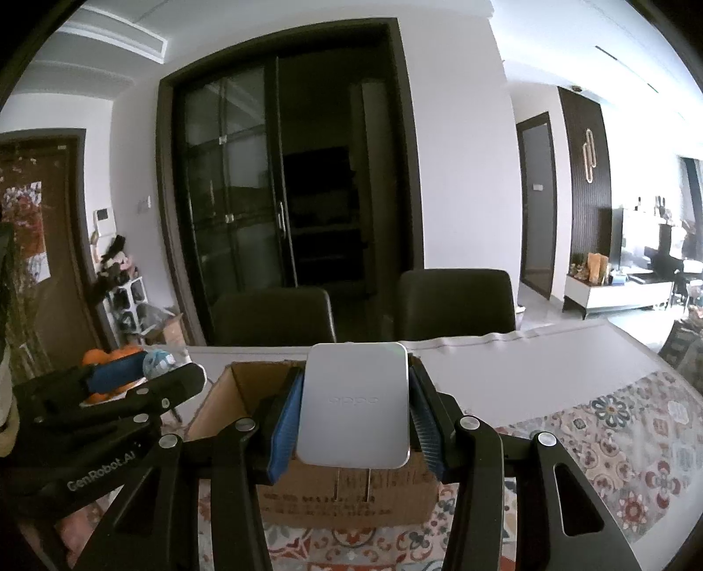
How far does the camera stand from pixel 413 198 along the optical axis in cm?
127.3

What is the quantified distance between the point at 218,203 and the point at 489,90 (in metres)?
1.73

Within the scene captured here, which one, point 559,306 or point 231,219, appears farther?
point 559,306

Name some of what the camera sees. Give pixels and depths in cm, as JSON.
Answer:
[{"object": "white charger", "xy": [356, 404], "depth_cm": 10.0}]

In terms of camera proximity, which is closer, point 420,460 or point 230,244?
point 420,460

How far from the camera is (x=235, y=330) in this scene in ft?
2.34

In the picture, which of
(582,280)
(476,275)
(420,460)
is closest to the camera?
(420,460)

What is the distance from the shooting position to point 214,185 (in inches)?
54.71

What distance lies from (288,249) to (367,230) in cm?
48.1

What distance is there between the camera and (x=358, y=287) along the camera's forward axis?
1700 millimetres

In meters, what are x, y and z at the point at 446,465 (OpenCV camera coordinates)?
(0.025, 0.045, 0.062)

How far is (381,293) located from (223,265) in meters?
1.03

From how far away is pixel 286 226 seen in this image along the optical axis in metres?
1.46

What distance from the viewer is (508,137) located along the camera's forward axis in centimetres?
111.5

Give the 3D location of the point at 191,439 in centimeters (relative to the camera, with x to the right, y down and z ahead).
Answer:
(-15.1, 12.6, 19.2)

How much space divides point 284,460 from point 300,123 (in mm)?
1666

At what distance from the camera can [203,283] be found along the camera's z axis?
1620mm

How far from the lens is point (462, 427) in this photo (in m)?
0.07
